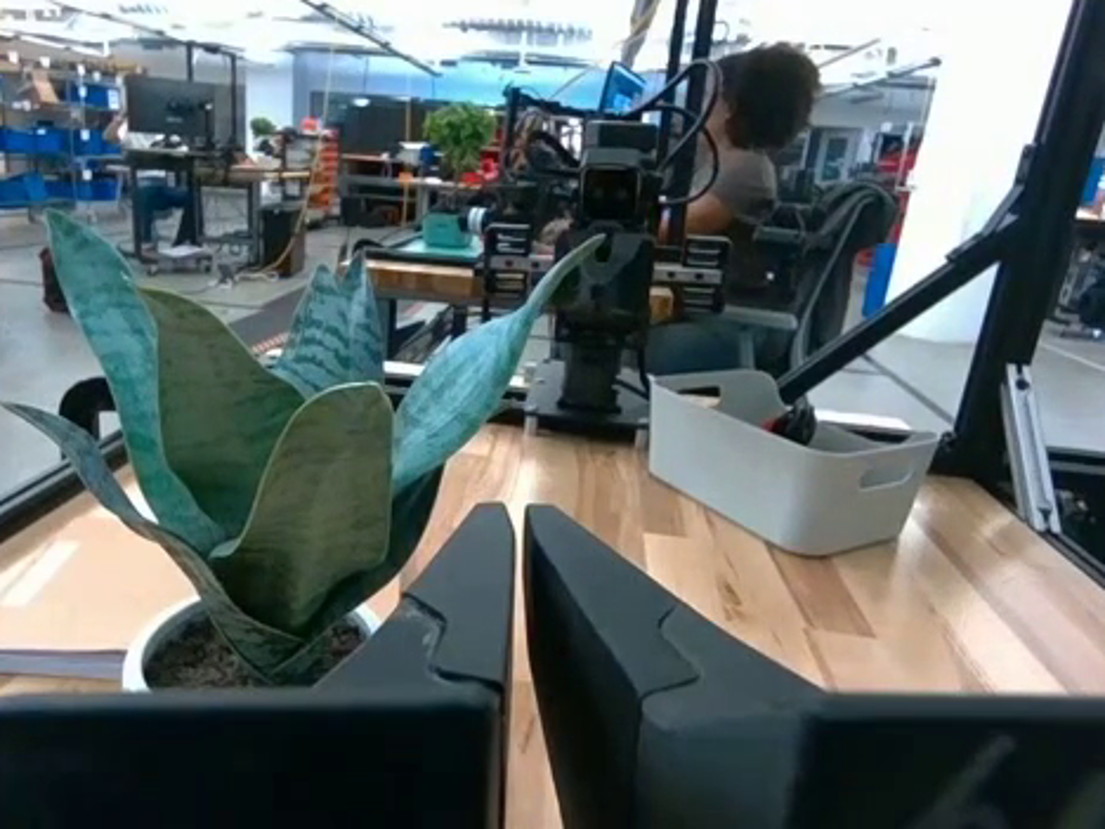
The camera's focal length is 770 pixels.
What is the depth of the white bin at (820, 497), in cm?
58.1
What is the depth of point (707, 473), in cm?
61.9
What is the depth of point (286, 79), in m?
4.950
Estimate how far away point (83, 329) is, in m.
0.273
